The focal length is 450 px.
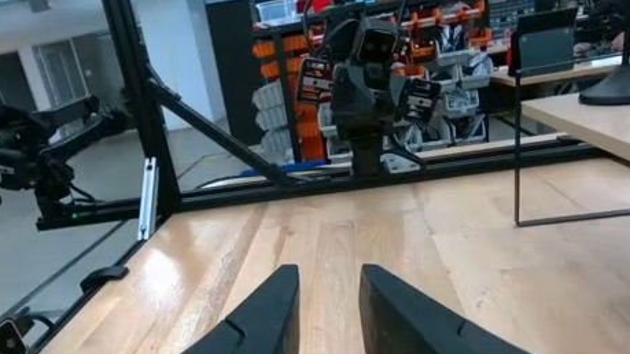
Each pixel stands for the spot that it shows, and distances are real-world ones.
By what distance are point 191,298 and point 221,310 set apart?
0.182 feet

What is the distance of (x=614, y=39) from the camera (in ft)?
8.709

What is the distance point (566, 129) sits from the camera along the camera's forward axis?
395 millimetres

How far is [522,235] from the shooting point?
52.3 cm

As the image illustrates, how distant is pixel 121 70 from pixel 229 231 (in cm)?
32.3

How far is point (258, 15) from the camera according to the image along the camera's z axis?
2.977 m

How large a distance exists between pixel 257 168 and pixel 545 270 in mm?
482

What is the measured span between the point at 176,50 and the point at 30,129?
4689mm

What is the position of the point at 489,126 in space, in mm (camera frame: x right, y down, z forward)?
(942, -267, 2504)

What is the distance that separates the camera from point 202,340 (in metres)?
0.065

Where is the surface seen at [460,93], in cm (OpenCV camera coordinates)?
(74.3, -42.2, 237.2)

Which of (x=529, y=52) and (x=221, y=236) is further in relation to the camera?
(x=529, y=52)

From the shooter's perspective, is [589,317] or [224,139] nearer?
[589,317]

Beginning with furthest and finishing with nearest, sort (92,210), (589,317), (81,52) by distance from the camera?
(81,52) → (92,210) → (589,317)

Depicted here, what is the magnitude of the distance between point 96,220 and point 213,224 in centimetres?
26.6

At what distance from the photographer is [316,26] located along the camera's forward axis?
8.416 feet

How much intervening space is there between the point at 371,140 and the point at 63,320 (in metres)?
0.517

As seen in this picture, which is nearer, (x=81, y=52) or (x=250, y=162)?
(x=250, y=162)

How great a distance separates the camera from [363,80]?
565 mm

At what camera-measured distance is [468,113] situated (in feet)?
7.858

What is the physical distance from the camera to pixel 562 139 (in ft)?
2.595

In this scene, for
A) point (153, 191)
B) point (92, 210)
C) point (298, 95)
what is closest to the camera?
point (298, 95)

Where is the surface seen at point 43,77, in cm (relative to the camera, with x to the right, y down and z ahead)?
(-309.6, -113.4, 490.4)
